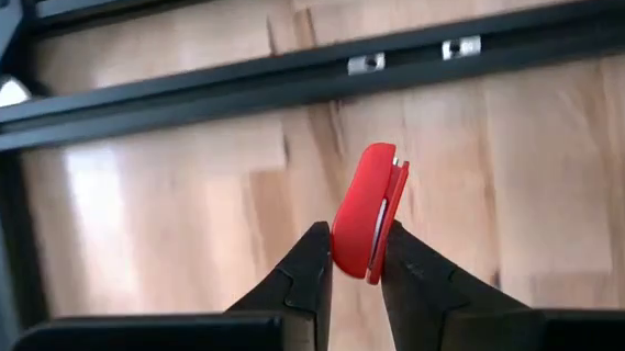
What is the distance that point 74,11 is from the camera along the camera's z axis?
0.527ft

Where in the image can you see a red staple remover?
(368, 212)

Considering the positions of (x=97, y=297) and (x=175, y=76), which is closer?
(x=175, y=76)

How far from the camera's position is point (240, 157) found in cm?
17.2

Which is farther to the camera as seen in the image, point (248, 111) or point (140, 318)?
point (248, 111)

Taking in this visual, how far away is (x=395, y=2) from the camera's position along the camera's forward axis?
15.1 centimetres

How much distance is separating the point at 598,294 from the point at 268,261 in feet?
0.491

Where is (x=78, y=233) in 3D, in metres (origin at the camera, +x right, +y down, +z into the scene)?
(-0.125, 0.031, 0.193)

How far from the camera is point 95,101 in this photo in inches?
6.37

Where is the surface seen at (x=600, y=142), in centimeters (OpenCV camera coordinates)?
(12.3, -1.4, 14.6)

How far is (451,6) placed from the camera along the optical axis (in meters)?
0.147

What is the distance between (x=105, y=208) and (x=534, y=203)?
21.0 cm

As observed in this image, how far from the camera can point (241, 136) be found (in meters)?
0.170

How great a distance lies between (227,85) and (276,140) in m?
0.033

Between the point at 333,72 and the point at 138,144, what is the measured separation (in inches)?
4.15

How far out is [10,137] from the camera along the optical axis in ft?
0.565

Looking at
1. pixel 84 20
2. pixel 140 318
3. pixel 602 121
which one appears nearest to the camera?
pixel 140 318

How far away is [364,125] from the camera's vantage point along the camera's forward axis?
0.526 feet
